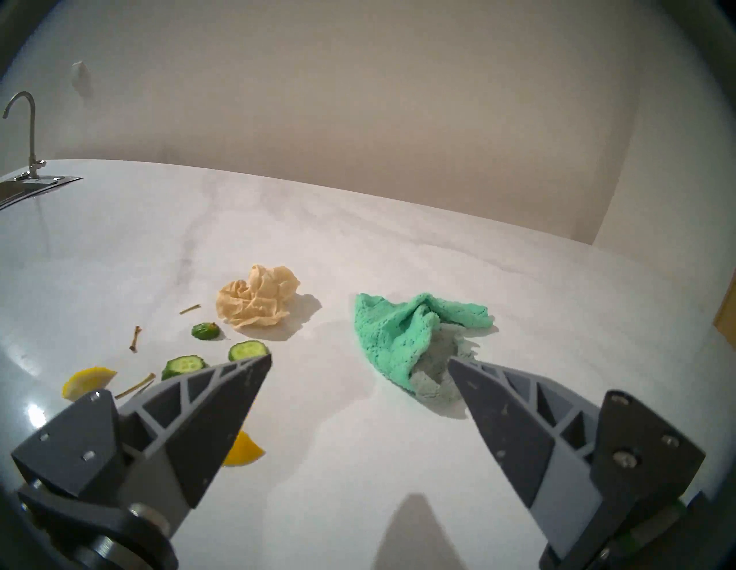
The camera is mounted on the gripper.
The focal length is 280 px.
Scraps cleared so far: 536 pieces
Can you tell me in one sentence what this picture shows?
A two-jawed gripper reaches over a pale marbled counter scattered with food scraps, a crumpled beige wad and a rumpled green cloth.
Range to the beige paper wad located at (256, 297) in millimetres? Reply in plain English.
234 mm from the camera.
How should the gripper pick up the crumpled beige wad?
Pinch it gently from above
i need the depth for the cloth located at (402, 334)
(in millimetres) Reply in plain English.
Roughly 237 mm.
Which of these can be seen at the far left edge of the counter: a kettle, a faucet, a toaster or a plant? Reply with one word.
Faucet
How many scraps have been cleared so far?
536 pieces
